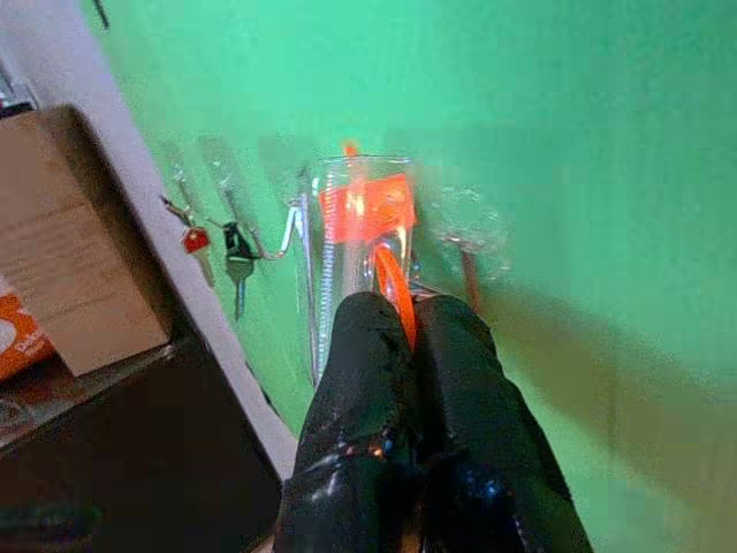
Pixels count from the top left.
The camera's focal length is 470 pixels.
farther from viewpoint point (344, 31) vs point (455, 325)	point (344, 31)
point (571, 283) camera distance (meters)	0.106
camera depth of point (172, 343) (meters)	0.842
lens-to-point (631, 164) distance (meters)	0.085
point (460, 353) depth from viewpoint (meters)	0.078
